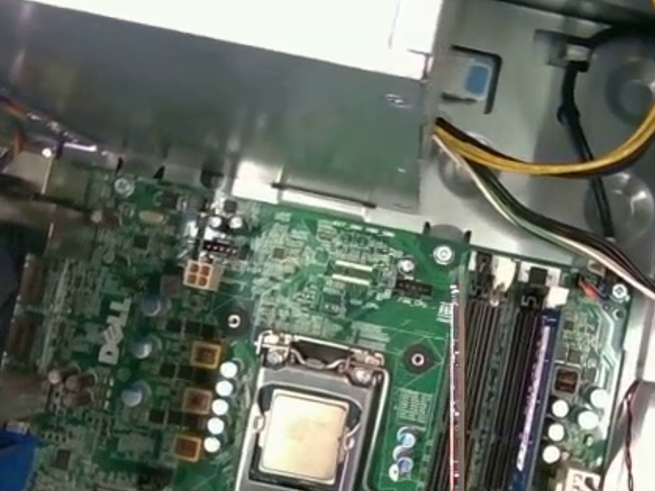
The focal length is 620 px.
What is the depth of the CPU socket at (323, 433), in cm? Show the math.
Physical span ≈ 4.9 cm
Edges: (249, 419), (374, 444)
Span in the image = √((374 − 249)² + (444 − 419)²) = 127 px
Distance = focal length × physical span ÷ span in the image = 620 × 4.9 ÷ 127 = 23.9 cm
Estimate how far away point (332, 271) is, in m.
0.251
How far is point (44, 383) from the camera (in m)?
0.241
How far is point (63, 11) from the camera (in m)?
0.113
